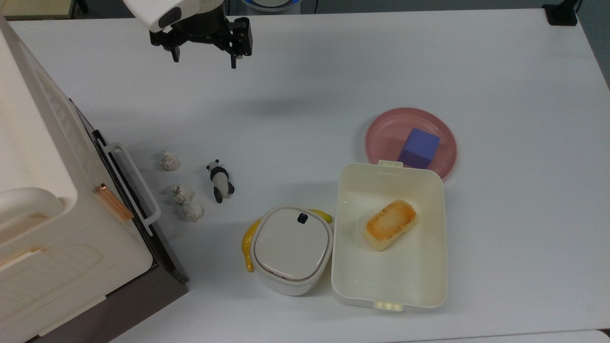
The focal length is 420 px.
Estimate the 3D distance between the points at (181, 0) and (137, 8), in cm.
5.3
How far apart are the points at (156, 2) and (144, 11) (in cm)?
1.8
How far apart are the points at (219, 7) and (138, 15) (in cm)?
11.1
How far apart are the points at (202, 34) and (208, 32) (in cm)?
0.8
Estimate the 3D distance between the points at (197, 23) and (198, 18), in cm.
1.0
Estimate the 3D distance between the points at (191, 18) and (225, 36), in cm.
10.2
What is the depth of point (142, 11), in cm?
49.9
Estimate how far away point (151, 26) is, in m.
0.507
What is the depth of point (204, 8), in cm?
53.3
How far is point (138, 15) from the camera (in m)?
0.502
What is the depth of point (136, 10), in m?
0.501
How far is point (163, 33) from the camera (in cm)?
65.5
